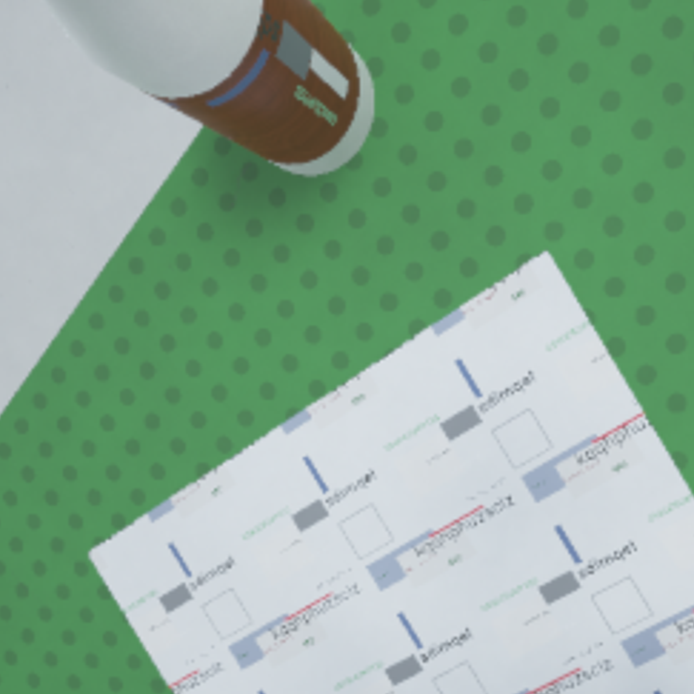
Quick one: depth of the spot at [638, 41]? Roughly is fine. Write numbers in words.
ten inches
So how much further back is the spot at [321, 415] than the spot at [224, 67], then? Roughly is fine. Write numbers in words.
three inches
Straight-line distance, the spot at [252, 392] to the spot at [638, 41]? Roughly is fine. Write numbers in words.
seven inches
